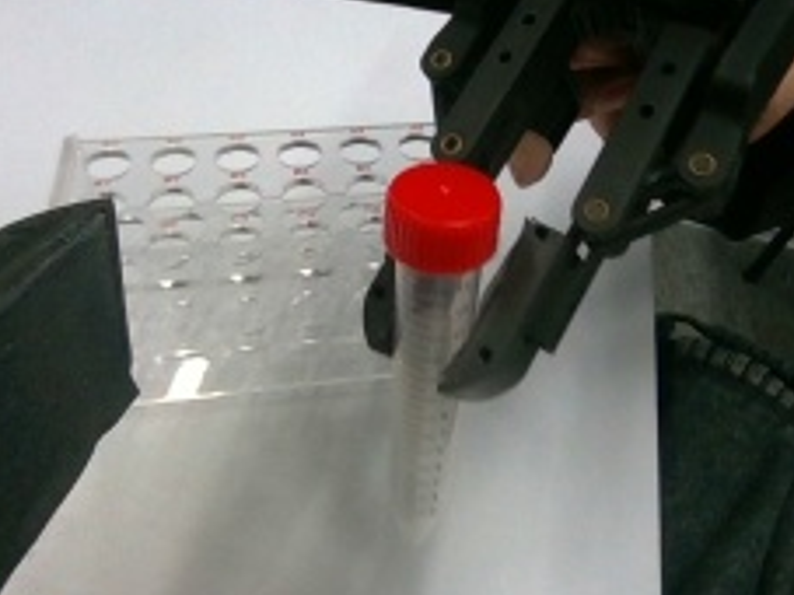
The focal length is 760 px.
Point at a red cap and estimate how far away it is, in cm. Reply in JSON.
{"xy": [445, 194], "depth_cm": 13.7}
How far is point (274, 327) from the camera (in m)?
0.274
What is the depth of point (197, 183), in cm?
28.2
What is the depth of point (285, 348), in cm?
28.2
